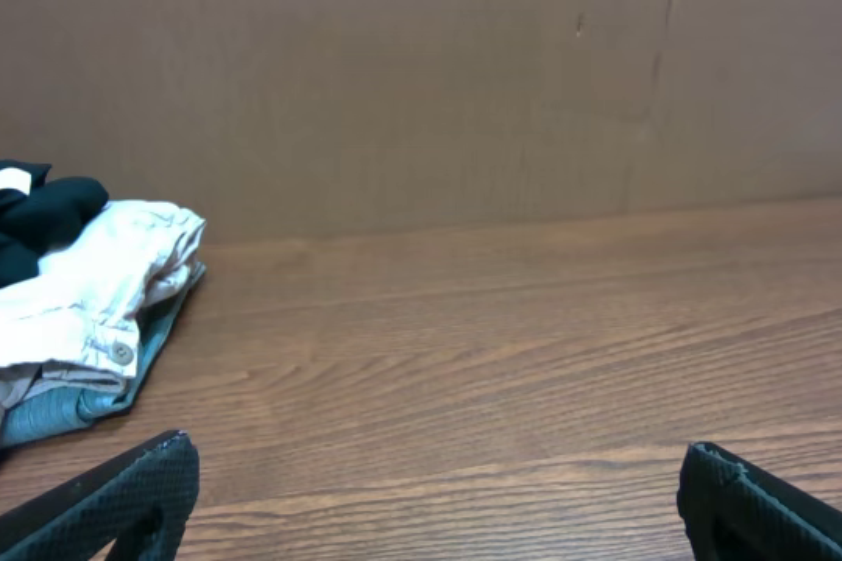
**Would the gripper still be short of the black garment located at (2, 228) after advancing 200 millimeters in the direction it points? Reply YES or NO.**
YES

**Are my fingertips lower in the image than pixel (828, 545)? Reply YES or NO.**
NO.

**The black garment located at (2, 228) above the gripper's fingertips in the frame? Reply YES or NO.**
YES.

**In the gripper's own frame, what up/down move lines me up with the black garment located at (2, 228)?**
Go 57 millimeters down.

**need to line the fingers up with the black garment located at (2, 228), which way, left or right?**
It's left for the black garment located at (2, 228).

